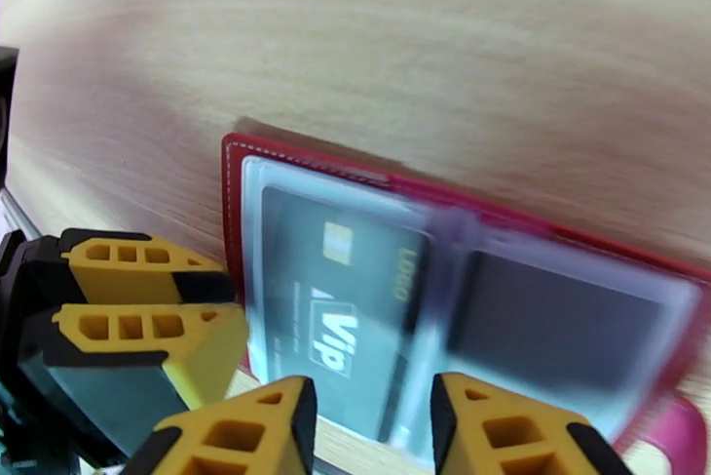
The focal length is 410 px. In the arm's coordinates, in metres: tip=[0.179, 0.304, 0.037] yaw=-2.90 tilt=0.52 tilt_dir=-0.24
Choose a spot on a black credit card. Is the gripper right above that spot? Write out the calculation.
Black credit card: pixel (342, 269)
Going straight down, the gripper lands at: (417, 338)
Offset right in the image ≈ -0.025 m
Offset up in the image ≈ 0.017 m
Image right, in the arm's axes = (cos(yaw), sin(yaw)) = (cos(-2.90), sin(-2.90)) = (-0.971, -0.239)
Image up, in the arm's axes = (-sin(yaw), cos(yaw)) = (0.239, -0.971)
Move = offset right × image right + offset up × image up = -0.025 × (-0.971, -0.239) + 0.017 × (0.239, -0.971) = (0.028, -0.011) m
Target = tip + move = (0.179, 0.304) + (0.028, -0.011) = (0.207, 0.293) m
Length of the move = √(0.028² + (-0.011)²) = 0.030 m
Lined up (within 0.02 m)? 0.030 ≥ 0.02, so no
